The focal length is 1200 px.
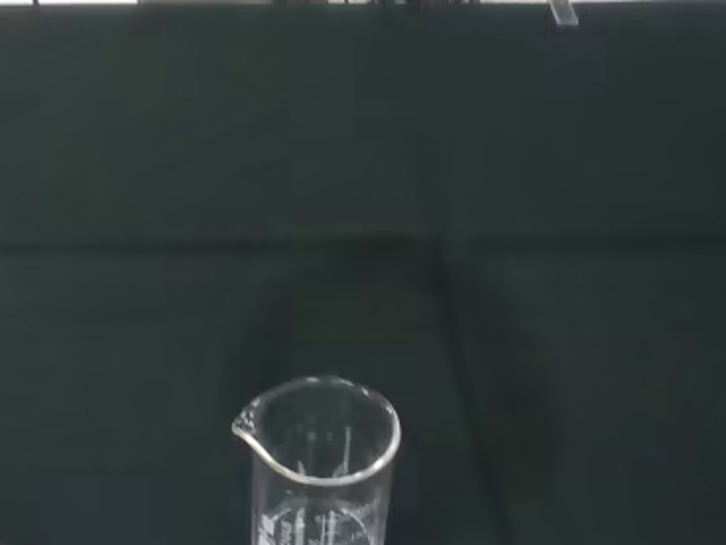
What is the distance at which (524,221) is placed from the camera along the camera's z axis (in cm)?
82.8

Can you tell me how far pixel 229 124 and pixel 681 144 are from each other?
1.101 ft

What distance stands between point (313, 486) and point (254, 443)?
3.4 centimetres

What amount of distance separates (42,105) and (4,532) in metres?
0.41

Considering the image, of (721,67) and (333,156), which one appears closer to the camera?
(333,156)

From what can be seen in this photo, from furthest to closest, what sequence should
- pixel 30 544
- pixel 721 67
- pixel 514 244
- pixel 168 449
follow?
pixel 721 67, pixel 514 244, pixel 168 449, pixel 30 544

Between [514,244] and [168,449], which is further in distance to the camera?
[514,244]

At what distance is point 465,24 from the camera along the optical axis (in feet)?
3.42

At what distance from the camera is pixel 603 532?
62.2 centimetres

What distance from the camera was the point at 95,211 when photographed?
808mm

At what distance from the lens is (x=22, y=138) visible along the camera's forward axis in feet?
2.86

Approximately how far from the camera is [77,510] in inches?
24.01

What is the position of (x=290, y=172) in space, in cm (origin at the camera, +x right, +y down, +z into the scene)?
(-5.2, -7.2, 85.7)

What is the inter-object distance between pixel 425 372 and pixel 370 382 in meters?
0.03

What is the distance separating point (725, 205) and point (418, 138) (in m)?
0.22

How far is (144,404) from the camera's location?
26.42 inches

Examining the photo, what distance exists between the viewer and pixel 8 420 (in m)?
0.66

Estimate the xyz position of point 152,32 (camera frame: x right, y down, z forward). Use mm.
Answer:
(-175, -200, 1003)

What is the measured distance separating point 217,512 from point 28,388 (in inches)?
5.61

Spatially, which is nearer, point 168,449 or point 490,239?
point 168,449

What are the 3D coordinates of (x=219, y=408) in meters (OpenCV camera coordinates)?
(-0.081, 0.077, 0.672)

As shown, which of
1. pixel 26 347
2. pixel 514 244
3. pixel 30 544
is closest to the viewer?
pixel 30 544

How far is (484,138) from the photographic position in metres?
0.91
